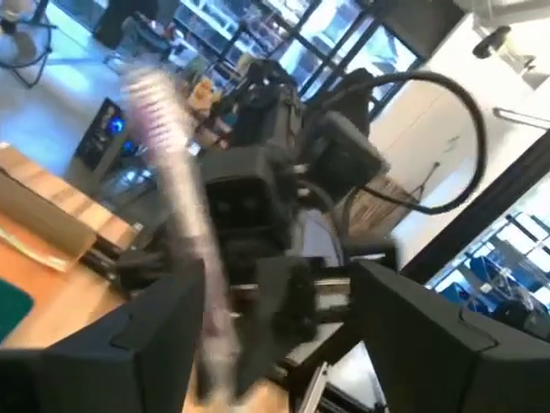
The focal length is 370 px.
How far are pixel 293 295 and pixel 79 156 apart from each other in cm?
262.7

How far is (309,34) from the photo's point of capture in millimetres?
4200

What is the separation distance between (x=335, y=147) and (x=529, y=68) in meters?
4.92

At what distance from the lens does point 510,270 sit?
4.80 metres

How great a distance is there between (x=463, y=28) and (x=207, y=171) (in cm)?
513.3

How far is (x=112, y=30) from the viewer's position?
12.692 ft

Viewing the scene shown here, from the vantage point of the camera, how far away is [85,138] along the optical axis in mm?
2411

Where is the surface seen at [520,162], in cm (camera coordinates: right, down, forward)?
(36.7, -6.6, 57.7)

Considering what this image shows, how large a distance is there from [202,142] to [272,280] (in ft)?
5.65

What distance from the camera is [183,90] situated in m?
2.04

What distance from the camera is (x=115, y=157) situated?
188.7 cm

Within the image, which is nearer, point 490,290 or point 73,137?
point 73,137

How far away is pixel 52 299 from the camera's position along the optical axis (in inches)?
21.21

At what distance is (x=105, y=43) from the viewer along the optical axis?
391.0 cm

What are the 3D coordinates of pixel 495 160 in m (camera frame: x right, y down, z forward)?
(2.539, -0.535, 4.439)

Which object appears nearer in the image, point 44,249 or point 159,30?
point 44,249

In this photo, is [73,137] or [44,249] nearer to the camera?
[44,249]

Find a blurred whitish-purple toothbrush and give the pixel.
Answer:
[178,195]
